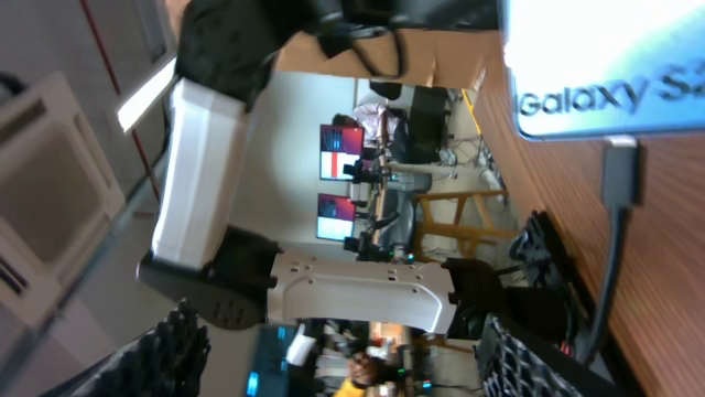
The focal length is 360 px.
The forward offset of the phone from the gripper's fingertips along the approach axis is 2.1 in.
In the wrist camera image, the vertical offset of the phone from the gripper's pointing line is 2.6 in up.
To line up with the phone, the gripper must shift right.
